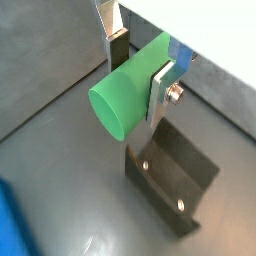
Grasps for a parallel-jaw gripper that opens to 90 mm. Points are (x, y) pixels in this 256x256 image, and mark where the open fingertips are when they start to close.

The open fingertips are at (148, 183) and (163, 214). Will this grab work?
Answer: No

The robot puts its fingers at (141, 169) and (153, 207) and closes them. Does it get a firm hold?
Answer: No

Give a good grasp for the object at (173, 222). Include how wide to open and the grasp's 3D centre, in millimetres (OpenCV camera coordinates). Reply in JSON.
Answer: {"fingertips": [[141, 204], [162, 185]], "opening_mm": 41, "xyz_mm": [42, 76, 243]}

